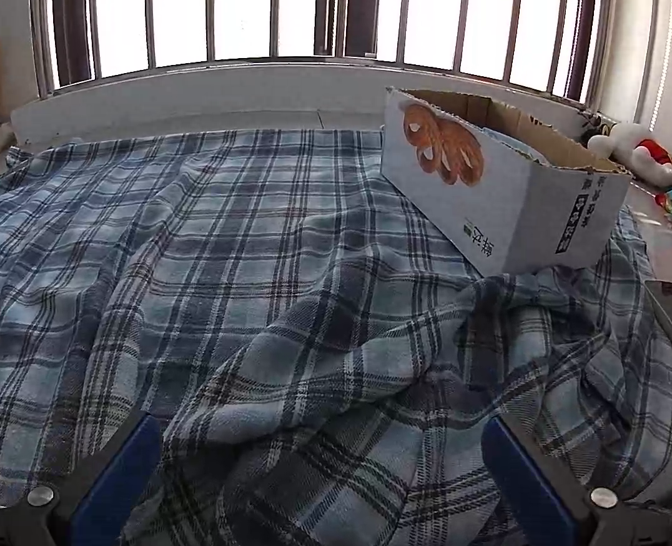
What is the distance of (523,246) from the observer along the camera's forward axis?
22.9 centimetres

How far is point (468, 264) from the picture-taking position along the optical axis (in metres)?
0.28

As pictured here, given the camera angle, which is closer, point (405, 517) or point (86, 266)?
point (405, 517)

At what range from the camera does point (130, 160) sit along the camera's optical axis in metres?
0.43

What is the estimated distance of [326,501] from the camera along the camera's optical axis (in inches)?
5.19

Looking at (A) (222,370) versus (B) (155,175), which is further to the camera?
(B) (155,175)

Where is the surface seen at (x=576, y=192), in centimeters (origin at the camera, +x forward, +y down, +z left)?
(21.4, -5.6, -15.8)

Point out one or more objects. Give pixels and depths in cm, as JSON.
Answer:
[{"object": "cardboard box", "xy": [501, 186], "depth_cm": 22.3}, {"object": "little plush toy", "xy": [633, 152], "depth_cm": 57.2}]

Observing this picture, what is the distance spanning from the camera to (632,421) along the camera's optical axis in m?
0.16

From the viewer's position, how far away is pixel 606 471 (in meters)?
0.14

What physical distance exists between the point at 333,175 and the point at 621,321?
12.04 inches

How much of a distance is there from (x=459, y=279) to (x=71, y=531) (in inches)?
9.63

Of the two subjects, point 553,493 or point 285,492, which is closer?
point 553,493

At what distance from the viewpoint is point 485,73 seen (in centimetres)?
68.0

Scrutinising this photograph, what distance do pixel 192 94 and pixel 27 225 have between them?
41.6cm

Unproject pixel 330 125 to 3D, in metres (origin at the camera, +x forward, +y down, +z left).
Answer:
(0.577, -0.234, 0.008)

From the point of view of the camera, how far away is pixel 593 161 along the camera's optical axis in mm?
263

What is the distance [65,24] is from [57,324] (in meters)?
0.76
